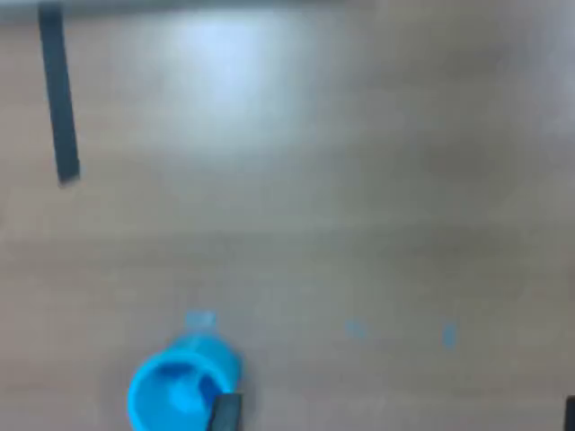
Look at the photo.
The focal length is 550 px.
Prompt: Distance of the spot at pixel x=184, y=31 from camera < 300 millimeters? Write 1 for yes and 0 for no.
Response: 0

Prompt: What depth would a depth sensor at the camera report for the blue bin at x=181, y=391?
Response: 581 millimeters

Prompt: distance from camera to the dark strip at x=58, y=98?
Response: 541 millimeters

